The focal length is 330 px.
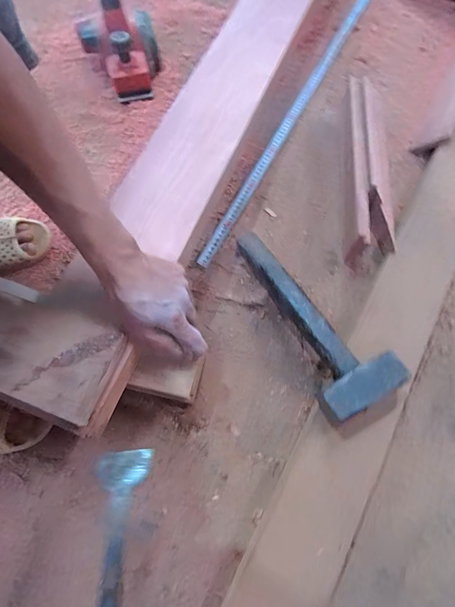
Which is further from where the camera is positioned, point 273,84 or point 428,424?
point 273,84

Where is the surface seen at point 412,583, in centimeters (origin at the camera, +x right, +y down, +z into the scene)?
(24.1, 36.4, 39.9)

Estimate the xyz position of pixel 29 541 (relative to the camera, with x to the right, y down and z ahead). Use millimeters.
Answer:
(-261, 315, 418)

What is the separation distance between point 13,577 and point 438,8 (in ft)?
4.592

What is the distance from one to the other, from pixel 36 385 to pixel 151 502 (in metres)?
0.222

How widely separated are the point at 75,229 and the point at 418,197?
1.908ft

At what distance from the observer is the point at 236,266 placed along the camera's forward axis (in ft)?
1.864

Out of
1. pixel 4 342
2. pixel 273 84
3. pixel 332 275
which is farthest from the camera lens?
pixel 273 84

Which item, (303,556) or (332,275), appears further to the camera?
(332,275)

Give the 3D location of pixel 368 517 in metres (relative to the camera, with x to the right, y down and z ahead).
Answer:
(0.193, 0.294, 0.426)

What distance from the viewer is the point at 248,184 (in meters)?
0.642

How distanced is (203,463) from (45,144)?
422 mm

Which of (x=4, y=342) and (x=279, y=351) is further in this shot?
(x=279, y=351)

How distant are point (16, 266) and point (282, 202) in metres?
0.479

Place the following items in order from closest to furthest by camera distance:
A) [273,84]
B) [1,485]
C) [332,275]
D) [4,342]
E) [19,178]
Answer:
[19,178], [4,342], [1,485], [332,275], [273,84]

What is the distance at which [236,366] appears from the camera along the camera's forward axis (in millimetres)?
508

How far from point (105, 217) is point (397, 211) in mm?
522

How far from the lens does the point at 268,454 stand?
45.2 cm

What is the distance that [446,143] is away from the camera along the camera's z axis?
620 mm

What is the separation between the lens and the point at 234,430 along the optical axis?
468 millimetres

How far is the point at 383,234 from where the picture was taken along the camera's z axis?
1.766ft

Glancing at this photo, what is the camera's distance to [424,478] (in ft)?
1.467

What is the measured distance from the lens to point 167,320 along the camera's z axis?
373mm
